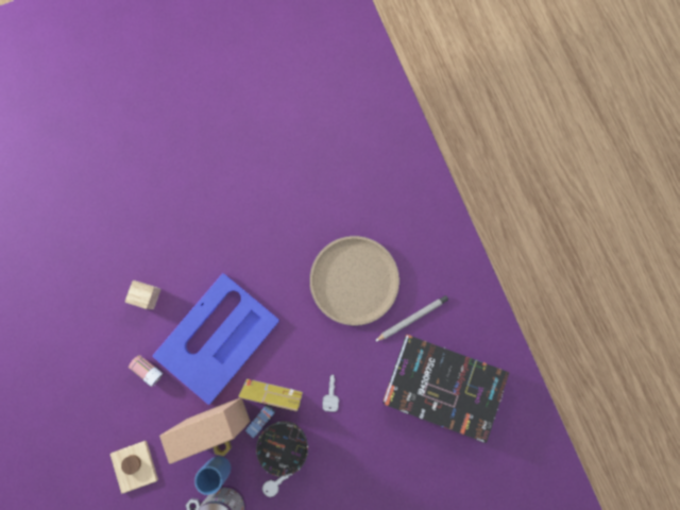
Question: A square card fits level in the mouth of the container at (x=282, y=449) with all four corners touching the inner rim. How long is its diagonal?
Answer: About 8 centimetres

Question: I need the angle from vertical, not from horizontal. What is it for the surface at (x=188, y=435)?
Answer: About 90°

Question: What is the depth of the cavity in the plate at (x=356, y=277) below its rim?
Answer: About 1 centimetre

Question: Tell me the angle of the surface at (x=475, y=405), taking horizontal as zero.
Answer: About 0°

